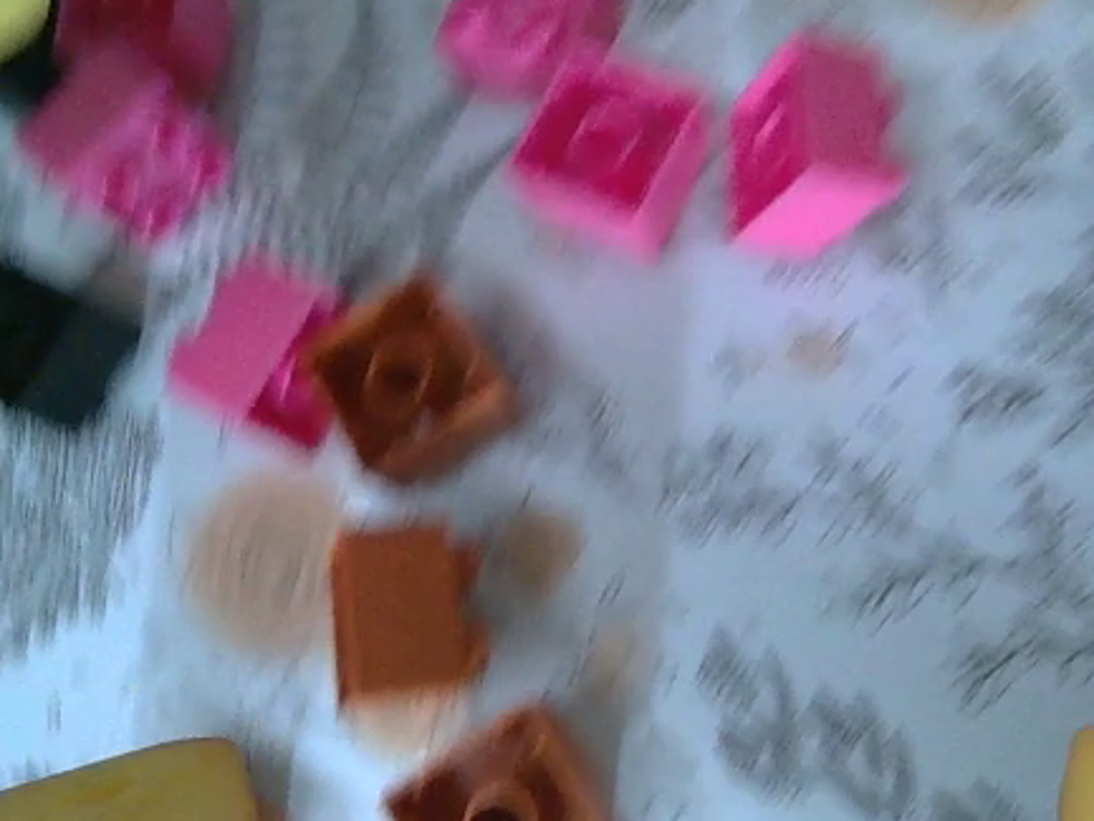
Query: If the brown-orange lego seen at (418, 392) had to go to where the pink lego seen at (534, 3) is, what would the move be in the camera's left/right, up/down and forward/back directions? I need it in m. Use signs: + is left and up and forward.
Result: (-0.020, +0.085, +0.020)
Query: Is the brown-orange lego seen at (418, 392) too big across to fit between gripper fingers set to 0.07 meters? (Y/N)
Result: N
